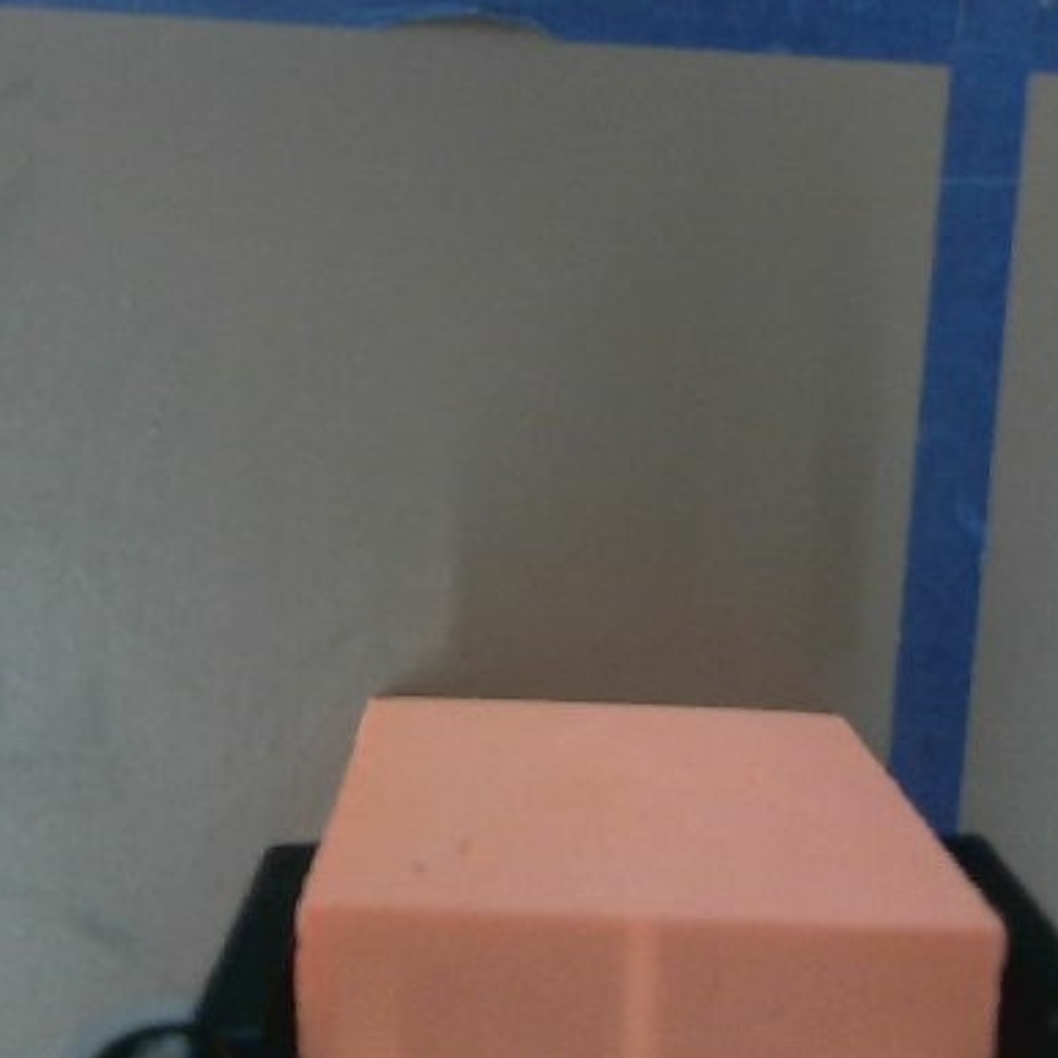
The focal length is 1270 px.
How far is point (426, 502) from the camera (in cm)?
16.4
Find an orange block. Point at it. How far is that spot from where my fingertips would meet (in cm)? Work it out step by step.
Where the fingertips would meet: at (621, 896), depth: about 16.0 cm
Orange block: at (566, 897), depth: about 11.1 cm
Forward = object depth - fingertip depth = 11.1 - 16.0 = -4.9 cm
Right of the fingertips: about -0.9 cm
Down from the fingertips: about -1.8 cm
Total distance = sqrt(forward^2 + right^2 + down^2) = sqrt((-4.9)^2 + (-0.9)^2 + (-1.8)^2) = 5.3 cm
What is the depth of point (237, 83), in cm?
15.9
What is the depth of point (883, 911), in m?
0.111
